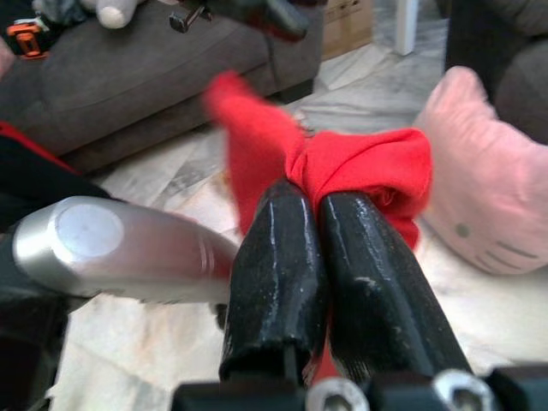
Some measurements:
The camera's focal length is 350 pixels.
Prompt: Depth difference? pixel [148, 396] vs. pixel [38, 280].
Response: ~0.552 metres

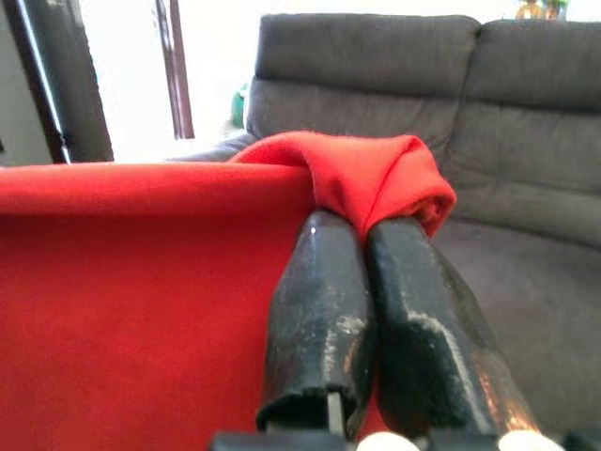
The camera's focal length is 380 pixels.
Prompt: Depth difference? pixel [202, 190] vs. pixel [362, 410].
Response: ~0.033 metres

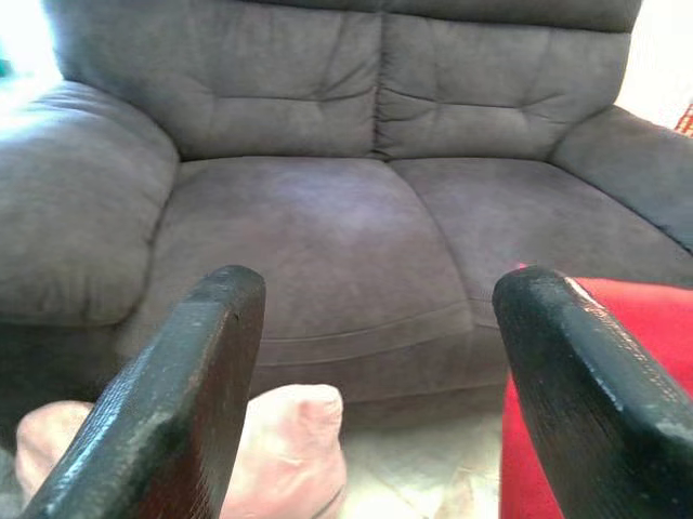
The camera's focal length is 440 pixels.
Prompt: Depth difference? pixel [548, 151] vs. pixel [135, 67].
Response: ~0.243 metres

